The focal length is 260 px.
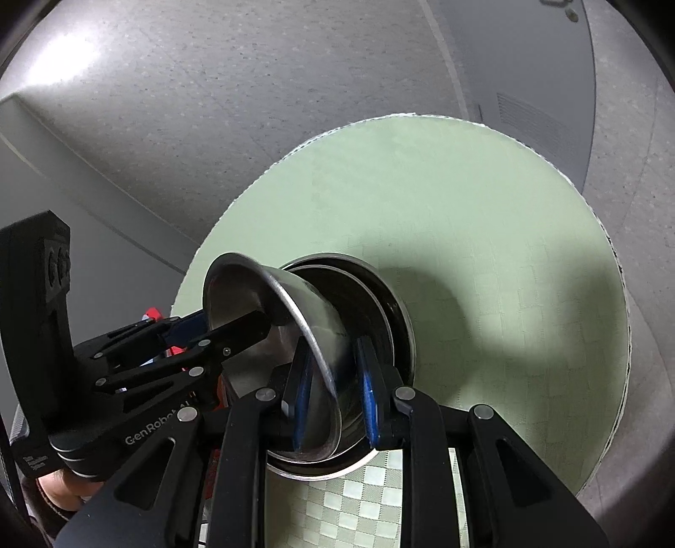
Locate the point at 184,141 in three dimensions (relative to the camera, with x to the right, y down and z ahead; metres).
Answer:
(-0.814, -0.734, 1.113)

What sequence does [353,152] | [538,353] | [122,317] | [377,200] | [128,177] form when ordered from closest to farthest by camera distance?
[538,353], [377,200], [353,152], [122,317], [128,177]

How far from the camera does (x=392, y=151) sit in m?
0.286

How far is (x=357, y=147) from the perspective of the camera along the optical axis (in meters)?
0.322

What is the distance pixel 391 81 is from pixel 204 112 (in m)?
0.993

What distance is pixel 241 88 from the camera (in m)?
0.983

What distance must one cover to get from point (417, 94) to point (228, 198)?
1.289m

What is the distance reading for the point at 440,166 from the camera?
24.0 cm

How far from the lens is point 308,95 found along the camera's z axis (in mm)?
1098

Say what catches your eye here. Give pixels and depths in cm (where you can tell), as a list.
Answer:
- bowl [241,291]
- checkered green mat [359,498]: 13.8 cm
- plates [392,312]

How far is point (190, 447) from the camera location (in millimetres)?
52

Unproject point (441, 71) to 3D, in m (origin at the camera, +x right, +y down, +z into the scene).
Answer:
(0.615, -1.188, 1.069)

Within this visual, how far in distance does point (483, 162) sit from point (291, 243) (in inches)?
9.19

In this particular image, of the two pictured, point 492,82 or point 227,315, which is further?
point 492,82

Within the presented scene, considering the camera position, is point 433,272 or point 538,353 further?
point 433,272

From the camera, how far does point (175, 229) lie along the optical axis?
4.843 ft

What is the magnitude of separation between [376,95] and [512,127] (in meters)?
0.782

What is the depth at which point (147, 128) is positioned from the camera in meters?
0.958
